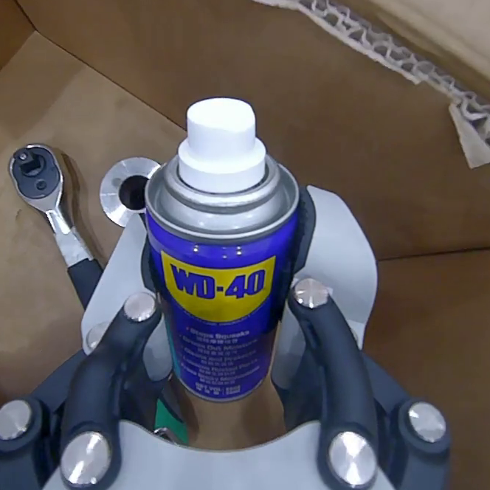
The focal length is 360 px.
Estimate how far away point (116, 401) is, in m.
0.068
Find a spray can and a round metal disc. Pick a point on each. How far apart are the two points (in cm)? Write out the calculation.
Spray can: pixel (221, 204), depth ~ 8.3 cm
Round metal disc: pixel (133, 167), depth ~ 20.5 cm
Gap in the image plane ~ 6.0 cm
Depth gap = 20.5 - 8.3 = 12.2 cm
Total distance = sqrt(gap in the image plane**2 + depth gap**2) = sqrt(6.0**2 + 12.2**2) = 13.6 cm
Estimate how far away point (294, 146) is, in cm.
15.9
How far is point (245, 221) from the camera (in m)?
0.083
